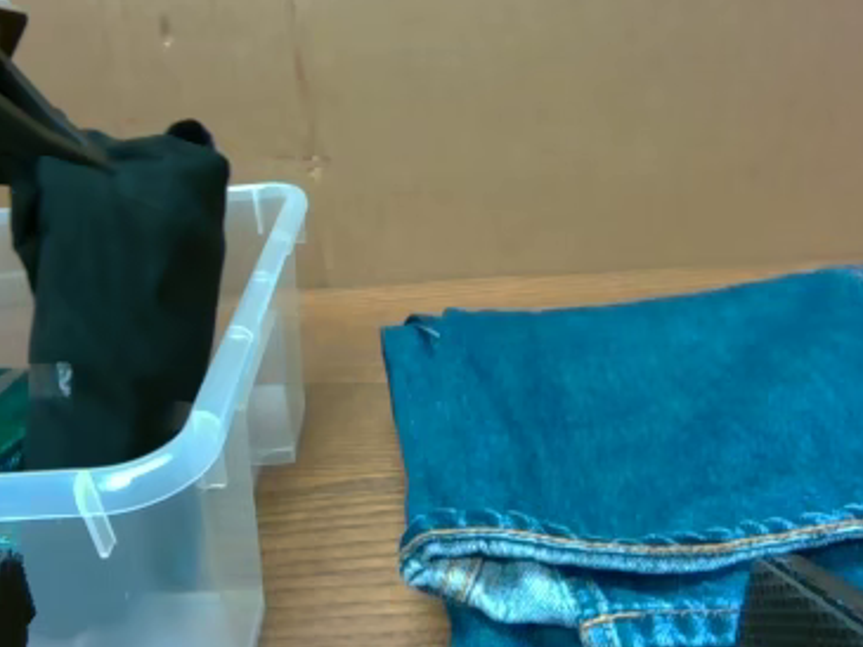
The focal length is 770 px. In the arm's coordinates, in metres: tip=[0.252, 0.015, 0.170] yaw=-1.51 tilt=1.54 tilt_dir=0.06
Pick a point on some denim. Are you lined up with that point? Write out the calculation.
Denim: pixel (656, 442)
Where the gripper would land if lowered vertically: below the image
Gap right in the image ≈ 0.106 m
Gap up in the image ≈ 0.207 m
Image right, in the arm's axes = (cos(yaw), sin(yaw)) = (cos(-1.51), sin(-1.51)) = (0.061, -0.998)
Image up, in the arm's axes = (-sin(yaw), cos(yaw)) = (0.998, 0.061)
Move = gap right × image right + gap up × image up = 0.106 × (0.061, -0.998) + 0.207 × (0.998, 0.061) = (0.213, -0.093) m
New position = tip + move = (0.252, 0.015) + (0.213, -0.093) = (0.465, -0.078) m
Length of the move = √(0.213² + (-0.093)²) = 0.232 m
Lined up (within 0.02 m)? 0.232 ≥ 0.02, so no
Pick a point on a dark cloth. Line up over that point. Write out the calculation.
Dark cloth: pixel (119, 246)
Where the gripper would land if lowered vertically: below the image
Gap right in the image ≈ -0.108 m
Gap up in the image ≈ 0.213 m
Image right, in the arm's axes = (cos(yaw), sin(yaw)) = (cos(-1.51), sin(-1.51)) = (0.061, -0.998)
Image up, in the arm's axes = (-sin(yaw), cos(yaw)) = (0.998, 0.061)
Move = gap right × image right + gap up × image up = -0.108 × (0.061, -0.998) + 0.213 × (0.998, 0.061) = (0.206, 0.121) m
New position = tip + move = (0.252, 0.015) + (0.206, 0.121) = (0.458, 0.136) m
Length of the move = √(0.206² + 0.121²) = 0.239 m
Lined up before moving (within 0.02 m)? 0.239 ≥ 0.02, so no
